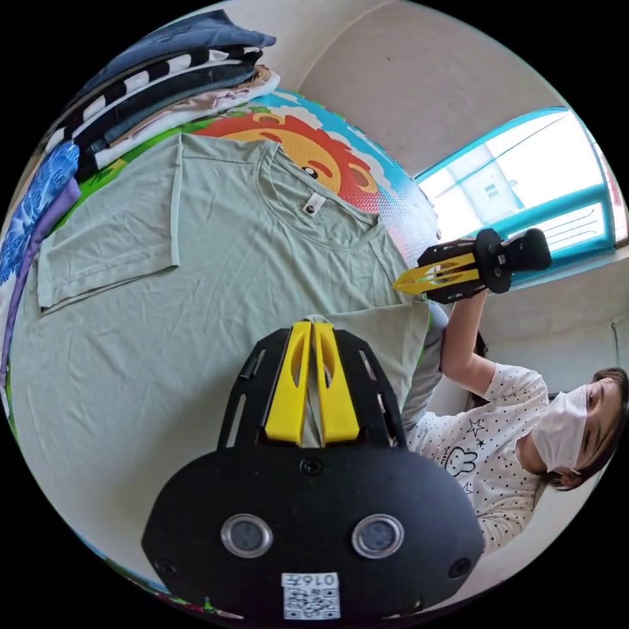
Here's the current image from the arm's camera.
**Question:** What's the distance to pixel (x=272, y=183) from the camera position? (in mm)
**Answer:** About 247 mm

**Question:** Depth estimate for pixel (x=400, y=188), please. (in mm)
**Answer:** About 443 mm

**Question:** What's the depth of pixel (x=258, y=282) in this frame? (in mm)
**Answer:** About 225 mm

